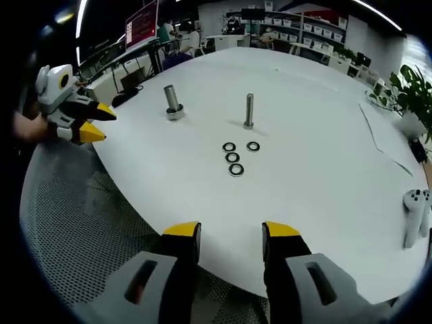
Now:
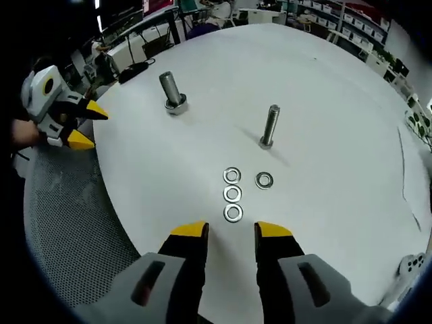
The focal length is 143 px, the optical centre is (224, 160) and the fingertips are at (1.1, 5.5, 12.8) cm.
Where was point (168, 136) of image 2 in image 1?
[172, 133]
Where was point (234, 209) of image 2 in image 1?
[236, 167]
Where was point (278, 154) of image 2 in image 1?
[260, 131]
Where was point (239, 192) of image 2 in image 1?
[236, 156]
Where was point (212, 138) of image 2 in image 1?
[208, 129]
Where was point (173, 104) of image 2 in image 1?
[173, 110]
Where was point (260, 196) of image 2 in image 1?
[252, 157]
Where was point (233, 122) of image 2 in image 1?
[221, 118]
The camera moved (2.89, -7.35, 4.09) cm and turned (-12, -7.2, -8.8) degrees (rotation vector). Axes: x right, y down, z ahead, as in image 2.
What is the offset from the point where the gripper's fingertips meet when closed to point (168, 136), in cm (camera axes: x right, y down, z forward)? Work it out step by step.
Match in image 1: (172, 133)
Lens distortion: small
With the camera's turn undone = (172, 133) rotated by (12, 7.2, 8.8) degrees = (196, 95)
Shift in y = 95 − 136 = -41 px
Pixels from centre = 95 − 160 = -65 px
Depth = (focal length × move down − pixels from centre × move ahead) ÷ shift = (143 × (-7.35) − (-65) × 4.09) ÷ (-41) = (-1051.05 − (-265.85)) ÷ (-41) = -785.2 ÷ (-41) = 19.2 cm
Right of the camera ≈ -8.0 cm
Down from the camera ≈ -3.4 cm
From the fingertips = (right, down, depth) − fingertips = (-8.0, -3.4, 19.2) − (1.1, 5.5, 12.8) = (-9.1, -8.9, 6.4) cm
Would the fingertips close on that exact spot? no
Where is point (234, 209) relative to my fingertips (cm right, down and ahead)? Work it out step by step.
Match in image 1: (236, 167)
Lens distortion: small
With the camera's turn undone = (236, 167) rotated by (12, 7.2, 8.8) degrees = (256, 140)
Shift in y = 140 − 209 = -69 px
Pixels from centre = 140 − 160 = -20 px
Depth = (focal length × move down − pixels from centre × move ahead) ÷ shift = (143 × (-7.35) − (-20) × 4.09) ÷ (-69) = (-1051.05 − (-81.8)) ÷ (-69) = -969.25 ÷ (-69) = 14.0 cm
Right of the camera ≈ 1.1 cm
Down from the camera ≈ 5.0 cm
From the fingertips = (right, down, depth) − fingertips = (1.1, 5.0, 14.0) − (1.1, 5.5, 12.8) = (0.0, -0.5, 1.2) cm
Would the fingertips close on that exact spot? maybe
